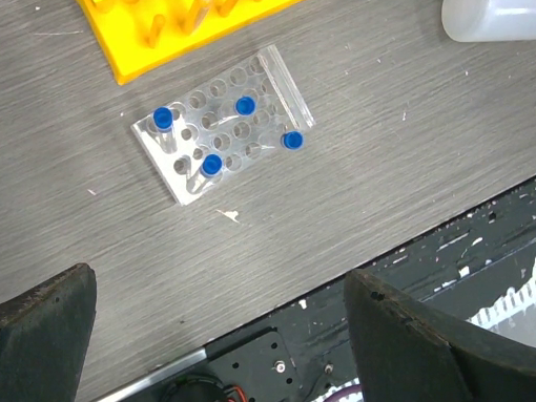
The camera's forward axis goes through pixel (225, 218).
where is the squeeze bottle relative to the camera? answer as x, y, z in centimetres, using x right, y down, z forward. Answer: (23.8, -17.9, 37.5)
